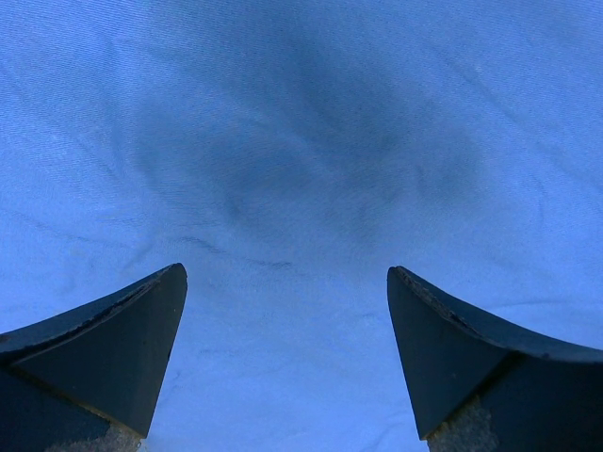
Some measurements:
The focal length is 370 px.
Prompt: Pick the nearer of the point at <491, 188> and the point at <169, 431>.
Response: point at <491, 188>

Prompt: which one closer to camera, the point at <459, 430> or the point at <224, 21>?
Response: point at <459, 430>

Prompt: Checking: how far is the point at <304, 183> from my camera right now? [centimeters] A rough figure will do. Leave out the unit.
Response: 17

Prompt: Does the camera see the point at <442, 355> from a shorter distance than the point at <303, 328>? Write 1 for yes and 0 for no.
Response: 1

